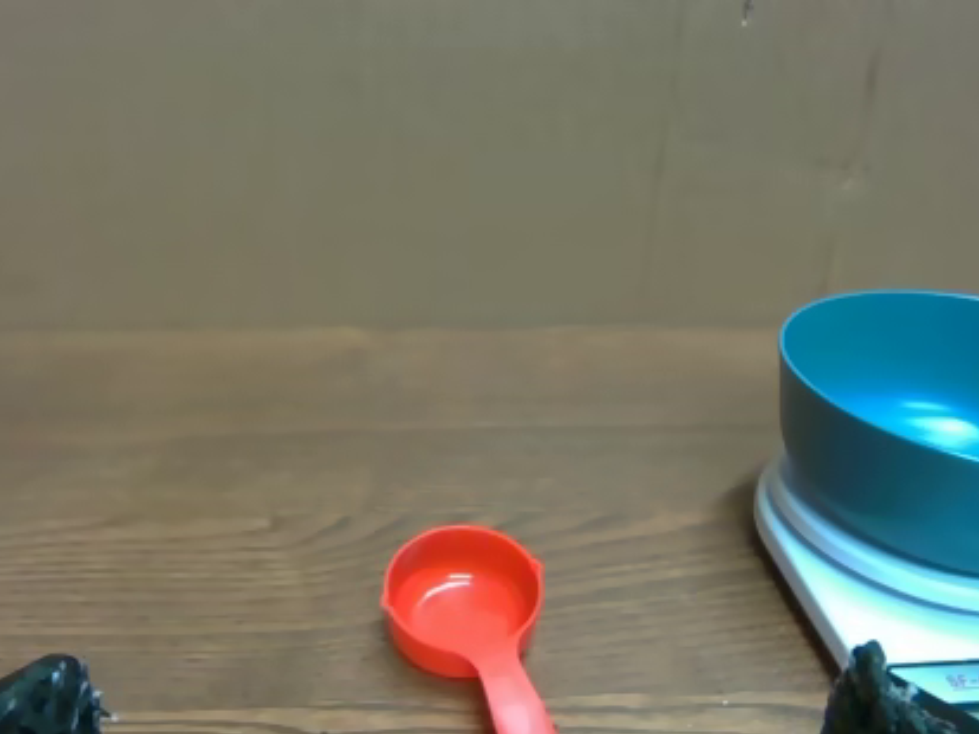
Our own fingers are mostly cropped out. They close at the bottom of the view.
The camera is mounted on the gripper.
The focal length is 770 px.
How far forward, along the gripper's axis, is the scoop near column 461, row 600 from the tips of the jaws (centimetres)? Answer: Around 19.2 cm to go.
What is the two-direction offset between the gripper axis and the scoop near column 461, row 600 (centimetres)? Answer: It's 0.4 cm left and 13.8 cm down.
